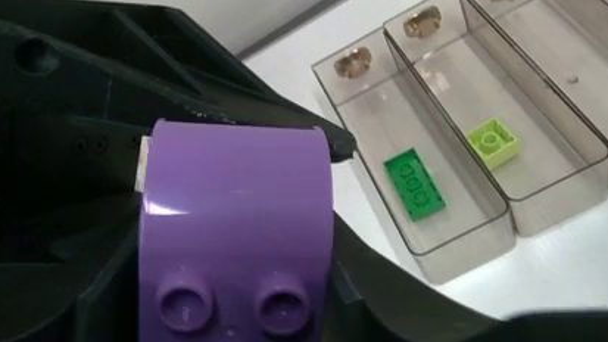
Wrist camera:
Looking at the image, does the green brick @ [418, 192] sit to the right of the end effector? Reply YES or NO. YES
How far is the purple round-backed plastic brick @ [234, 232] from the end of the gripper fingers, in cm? 5.2
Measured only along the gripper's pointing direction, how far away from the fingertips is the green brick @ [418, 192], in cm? 20.0
